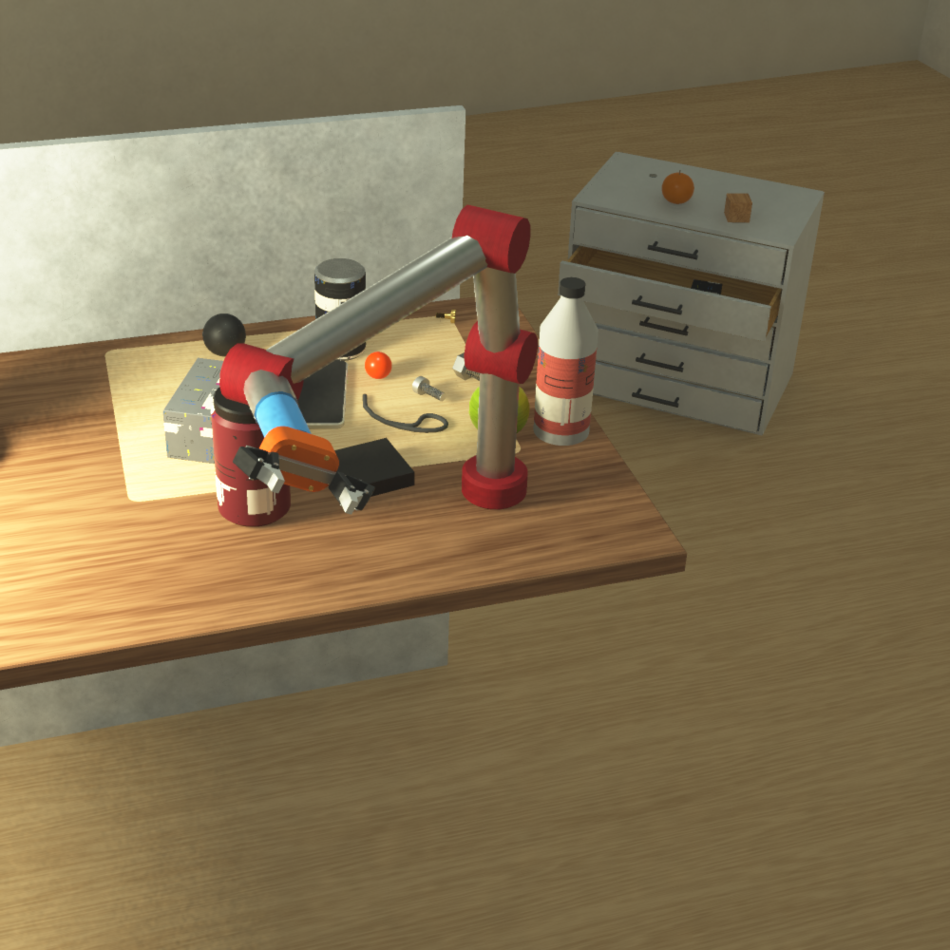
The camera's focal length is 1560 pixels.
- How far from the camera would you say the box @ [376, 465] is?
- 1.83 metres
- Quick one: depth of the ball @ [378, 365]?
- 2.01 metres
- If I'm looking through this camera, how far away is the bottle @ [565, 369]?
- 1.86 metres
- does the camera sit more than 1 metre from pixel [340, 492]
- yep
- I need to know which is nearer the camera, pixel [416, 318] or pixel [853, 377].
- pixel [416, 318]
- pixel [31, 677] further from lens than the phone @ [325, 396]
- nope
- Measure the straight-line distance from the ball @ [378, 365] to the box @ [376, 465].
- 0.22 metres
